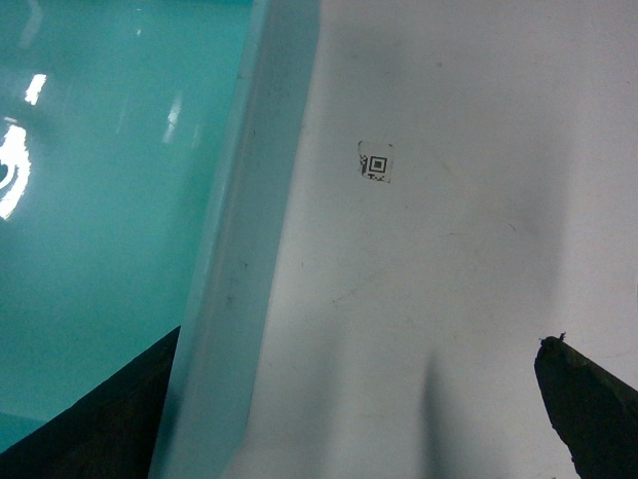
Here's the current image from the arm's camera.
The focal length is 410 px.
I'm wondering how far the spot at pixel (x=288, y=249) is from the small square black-and-white code sticker at (x=377, y=162). (Unit: inches)
=> 2.2 inches.
Estimate the distance that separates the spot at pixel (x=592, y=346) and the spot at pixel (x=496, y=253). (Unit: inches)
=> 2.0 inches.
Give an estimate of the distance between the spot at pixel (x=141, y=363) and the spot at pixel (x=295, y=392). (Unit: inches)
=> 3.9 inches.
The spot at pixel (x=288, y=249) is it farther from camera than the spot at pixel (x=196, y=364)? Answer yes or no.
=> Yes.
What's the distance to the spot at pixel (x=496, y=253) from the camera position in inches?
=> 6.8 inches.
I'd like to know which is nearer the camera: the spot at pixel (x=592, y=346) or the spot at pixel (x=526, y=100).
=> The spot at pixel (x=592, y=346).
If I drew a straight line from the spot at pixel (x=526, y=100) to the spot at pixel (x=196, y=364), how long would it be in inches?
=> 7.3 inches.
